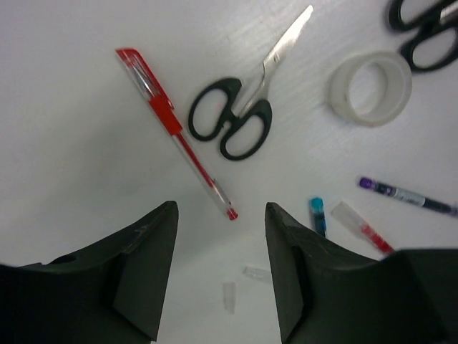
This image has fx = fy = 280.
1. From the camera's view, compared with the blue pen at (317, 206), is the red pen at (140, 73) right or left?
left
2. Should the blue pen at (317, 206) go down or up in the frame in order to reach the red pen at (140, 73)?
up
